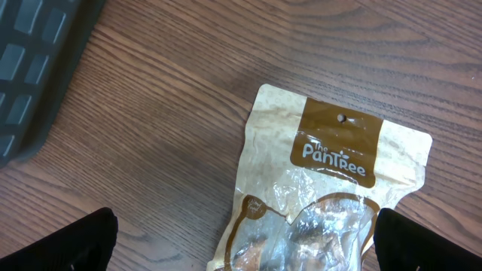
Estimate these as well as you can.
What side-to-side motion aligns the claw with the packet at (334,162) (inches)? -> I need to move sideways to line up with the packet at (334,162), and the move is 3.0 inches right.
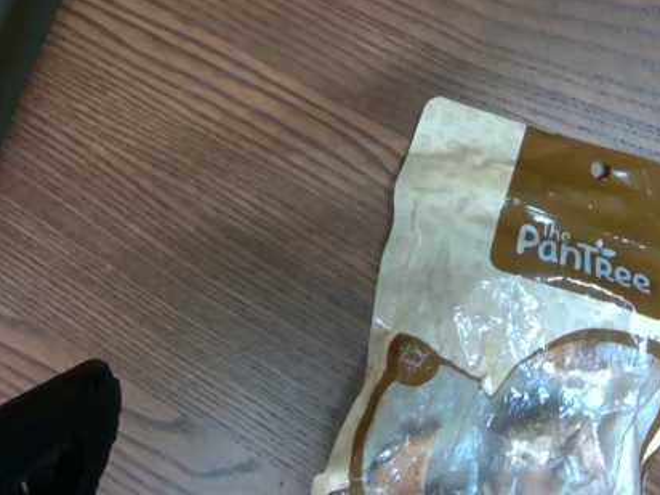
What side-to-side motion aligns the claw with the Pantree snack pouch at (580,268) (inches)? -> I need to move sideways to line up with the Pantree snack pouch at (580,268), and the move is 3.0 inches right.
